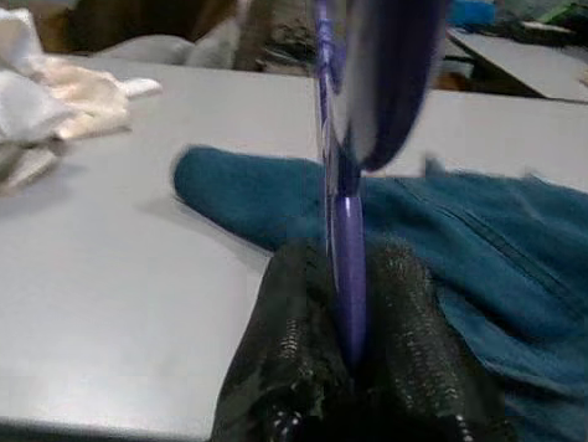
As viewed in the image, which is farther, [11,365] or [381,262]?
[11,365]

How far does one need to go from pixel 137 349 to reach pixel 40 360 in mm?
46

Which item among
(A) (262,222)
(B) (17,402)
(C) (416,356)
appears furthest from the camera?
(A) (262,222)

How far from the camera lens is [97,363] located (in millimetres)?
251

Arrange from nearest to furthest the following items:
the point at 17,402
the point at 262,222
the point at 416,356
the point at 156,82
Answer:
the point at 416,356 → the point at 17,402 → the point at 262,222 → the point at 156,82

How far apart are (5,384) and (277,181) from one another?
0.204m

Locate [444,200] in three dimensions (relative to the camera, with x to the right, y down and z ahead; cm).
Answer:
(10.4, -1.4, 34.1)

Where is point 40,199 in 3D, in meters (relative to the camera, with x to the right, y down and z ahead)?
(-0.194, -0.017, 0.386)

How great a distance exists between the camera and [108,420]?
0.224 m

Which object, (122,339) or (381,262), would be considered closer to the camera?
(381,262)

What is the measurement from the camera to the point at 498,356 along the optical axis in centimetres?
26.3

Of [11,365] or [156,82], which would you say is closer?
[11,365]

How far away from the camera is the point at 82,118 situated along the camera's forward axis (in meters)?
0.523

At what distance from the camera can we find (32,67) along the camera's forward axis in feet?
1.513

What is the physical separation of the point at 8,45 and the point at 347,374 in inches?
18.75

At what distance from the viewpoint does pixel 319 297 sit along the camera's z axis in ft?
0.232

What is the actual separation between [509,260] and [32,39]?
43.8 cm

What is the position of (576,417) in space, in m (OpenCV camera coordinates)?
(0.139, 0.097, 0.239)

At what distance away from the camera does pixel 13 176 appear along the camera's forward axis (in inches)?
16.05

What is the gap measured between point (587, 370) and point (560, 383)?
0.022 m

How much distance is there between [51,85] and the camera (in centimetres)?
55.4

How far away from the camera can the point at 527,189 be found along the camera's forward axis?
1.187 ft
